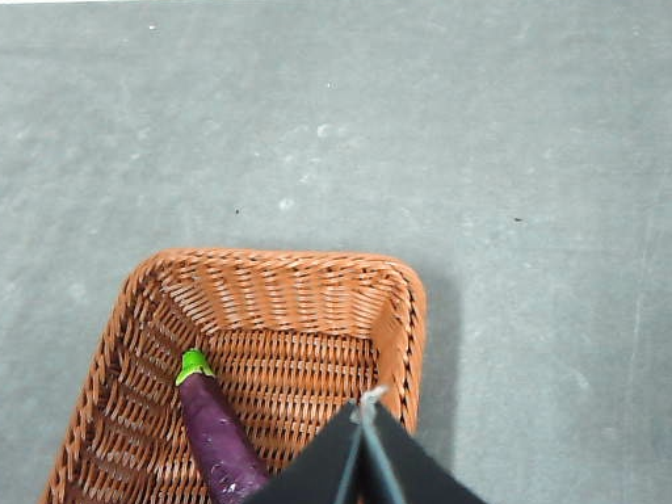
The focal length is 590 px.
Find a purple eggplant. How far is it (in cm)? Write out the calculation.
Pixel: (218, 436)
Opposite edges: (190, 441), (236, 418)
Size in pixels = √((236 - 190)² + (441 - 418)²) = 51 px
True size ≈ 2.9 cm
Distance from the camera = focal length · true size / size in pixels = 590 · 2.9 / 51 = 33.5 cm
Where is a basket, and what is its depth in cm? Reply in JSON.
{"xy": [125, 406], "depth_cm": 35.4}
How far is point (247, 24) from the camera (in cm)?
59.5
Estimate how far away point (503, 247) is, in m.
0.434
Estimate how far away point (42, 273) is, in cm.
46.3
